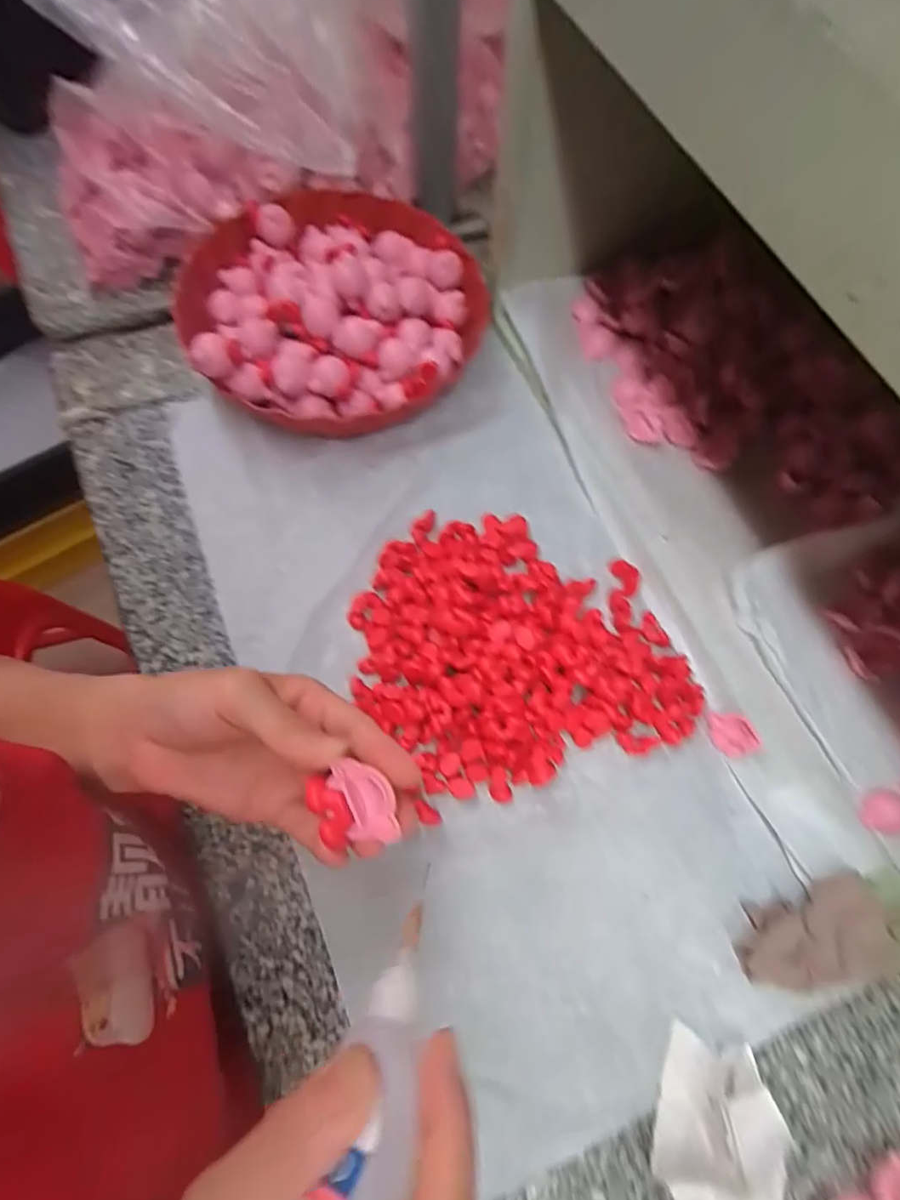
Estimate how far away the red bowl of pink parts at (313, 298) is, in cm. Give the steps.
Edges: (174, 311), (490, 311)
Physical span ≈ 26.1 cm
Apparent span = 490 - 174 = 316 px
Focal length ≈ 570 px
Depth = focal length · physical span / apparent span = 570 · 26.1 / 316 = 47.1 cm
